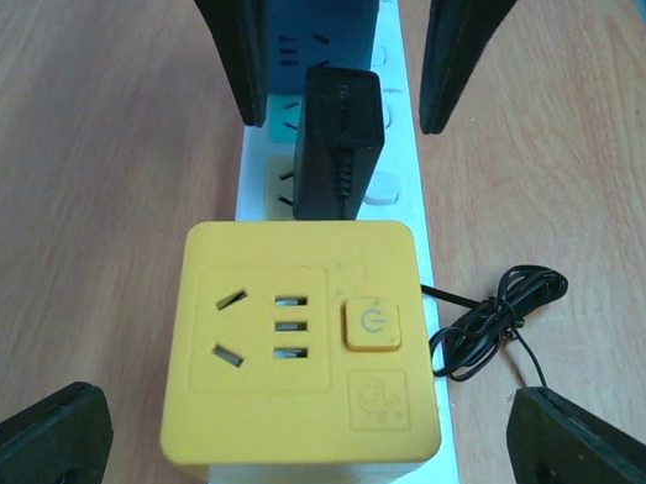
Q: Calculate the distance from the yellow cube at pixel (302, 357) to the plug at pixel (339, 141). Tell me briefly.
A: Estimated: 7.3 centimetres.
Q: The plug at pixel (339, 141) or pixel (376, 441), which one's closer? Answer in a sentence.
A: Pixel (376, 441) is nearer.
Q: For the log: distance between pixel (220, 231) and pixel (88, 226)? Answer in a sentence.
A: My estimate is 13.5 centimetres.
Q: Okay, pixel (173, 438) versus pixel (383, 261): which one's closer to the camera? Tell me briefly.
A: Pixel (173, 438), by the look of it.
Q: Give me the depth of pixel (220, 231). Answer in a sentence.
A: I'd say 12.4 centimetres.
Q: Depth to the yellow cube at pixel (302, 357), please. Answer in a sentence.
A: The camera is 11.1 centimetres from the yellow cube at pixel (302, 357).
